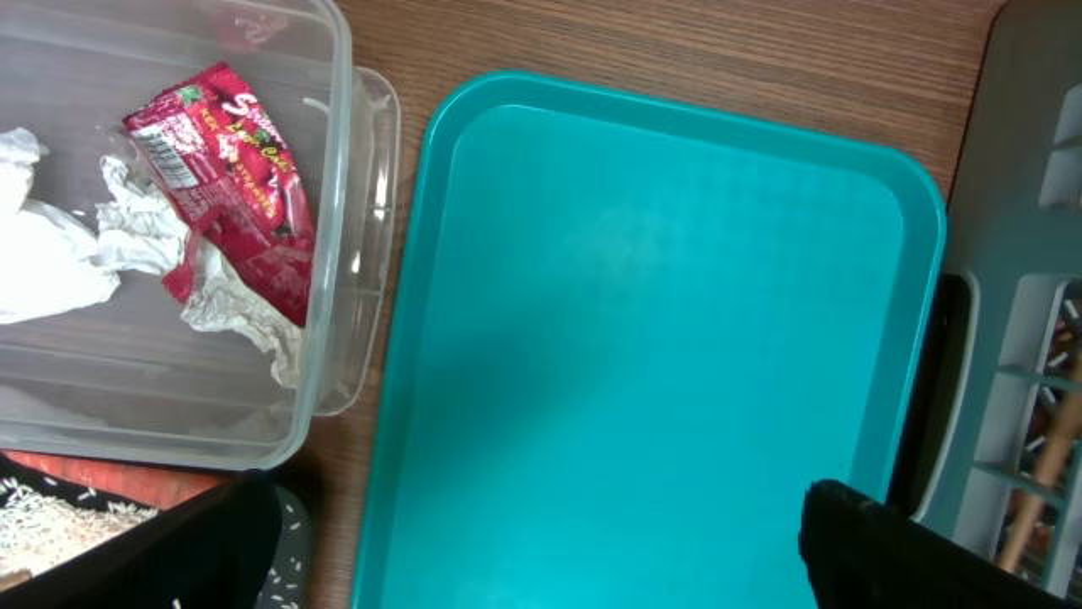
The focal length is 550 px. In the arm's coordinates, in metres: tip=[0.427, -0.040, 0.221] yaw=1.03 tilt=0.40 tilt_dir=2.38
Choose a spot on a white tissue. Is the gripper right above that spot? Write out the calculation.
White tissue: at (54, 281)
Where the gripper would land: (504, 339)
Gap right in the picture ≈ -0.230 m
Gap up in the picture ≈ 0.032 m
Picture right, in the arm's axes = (cos(yaw), sin(yaw)) = (cos(1.03), sin(1.03)) = (0.515, 0.857)
Picture up, in the arm's axes = (-sin(yaw), cos(yaw)) = (-0.857, 0.515)
Move = gap right · picture right + gap up · picture up = -0.230 · (0.515, 0.857) + 0.032 · (-0.857, 0.515) = (-0.146, -0.181) m
Goal = tip + move = (0.427, -0.040) + (-0.146, -0.181) = (0.281, -0.221) m
Length of the move = √((-0.146)² + (-0.181)²) = 0.233 m
Lined up (within 0.02 m)? 0.233 ≥ 0.02, so no
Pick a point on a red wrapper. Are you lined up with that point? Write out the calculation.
Red wrapper: at (205, 134)
Where the gripper would land: (504, 339)
Gap right in the picture ≈ -0.150 m
Gap up in the picture ≈ 0.106 m
Picture right, in the arm's axes = (cos(yaw), sin(yaw)) = (cos(1.03), sin(1.03)) = (0.515, 0.857)
Picture up, in the arm's axes = (-sin(yaw), cos(yaw)) = (-0.857, 0.515)
Move = gap right · picture right + gap up · picture up = -0.150 · (0.515, 0.857) + 0.106 · (-0.857, 0.515) = (-0.168, -0.074) m
Goal = tip + move = (0.427, -0.040) + (-0.168, -0.074) = (0.259, -0.114) m
Length of the move = √((-0.168)² + (-0.074)²) = 0.184 m
Lined up (within 0.02 m)? 0.184 ≥ 0.02, so no
